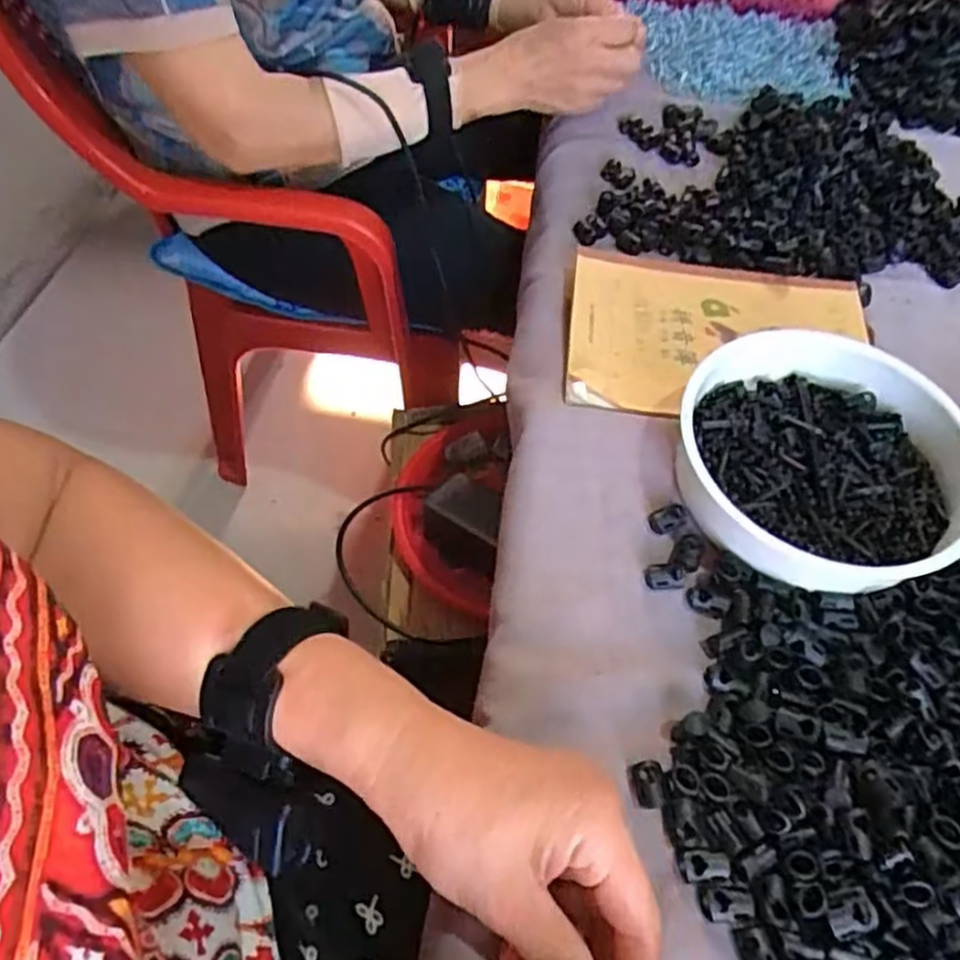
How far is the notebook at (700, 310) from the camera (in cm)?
49.9
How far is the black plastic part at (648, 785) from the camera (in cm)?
33.1
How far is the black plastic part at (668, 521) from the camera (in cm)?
40.8
